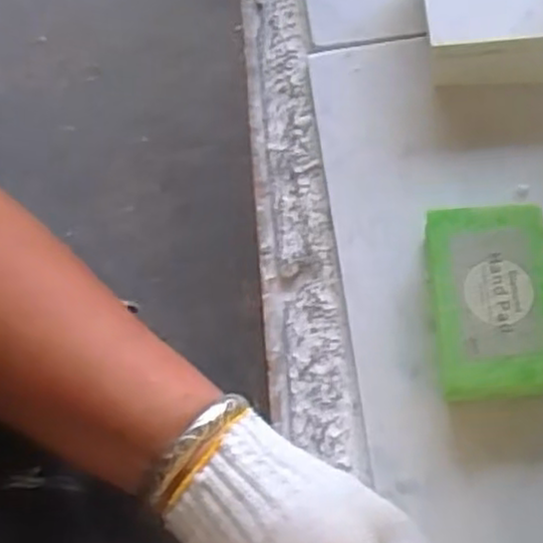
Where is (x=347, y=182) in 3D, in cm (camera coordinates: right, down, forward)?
(4.4, -5.1, 41.4)

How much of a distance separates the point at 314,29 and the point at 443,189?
0.456 feet

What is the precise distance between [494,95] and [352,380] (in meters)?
0.189

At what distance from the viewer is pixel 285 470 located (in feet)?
0.995

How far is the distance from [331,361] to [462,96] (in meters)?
0.176

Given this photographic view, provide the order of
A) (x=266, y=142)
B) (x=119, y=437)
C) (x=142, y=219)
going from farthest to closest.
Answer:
(x=142, y=219) > (x=266, y=142) > (x=119, y=437)

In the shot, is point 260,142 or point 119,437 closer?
point 119,437

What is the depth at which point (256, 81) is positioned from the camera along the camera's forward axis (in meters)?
0.461

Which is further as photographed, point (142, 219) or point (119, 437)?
point (142, 219)

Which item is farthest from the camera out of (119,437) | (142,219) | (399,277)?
(142,219)

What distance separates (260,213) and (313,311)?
71 mm

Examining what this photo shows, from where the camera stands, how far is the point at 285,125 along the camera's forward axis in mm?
444

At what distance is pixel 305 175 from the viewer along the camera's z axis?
426mm

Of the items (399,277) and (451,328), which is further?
(399,277)

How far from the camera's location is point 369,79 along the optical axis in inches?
17.14

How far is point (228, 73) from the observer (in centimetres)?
144.7

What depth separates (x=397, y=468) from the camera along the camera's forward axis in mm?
352

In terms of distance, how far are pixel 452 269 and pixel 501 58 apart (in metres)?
0.132

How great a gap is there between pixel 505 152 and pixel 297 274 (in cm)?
14.0

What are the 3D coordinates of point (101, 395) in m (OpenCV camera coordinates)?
(-0.069, 0.051, 0.318)

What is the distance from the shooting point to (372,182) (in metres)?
0.410

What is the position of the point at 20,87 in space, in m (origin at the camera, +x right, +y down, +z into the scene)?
(-0.466, -0.352, 1.453)

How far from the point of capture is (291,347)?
39.5 centimetres
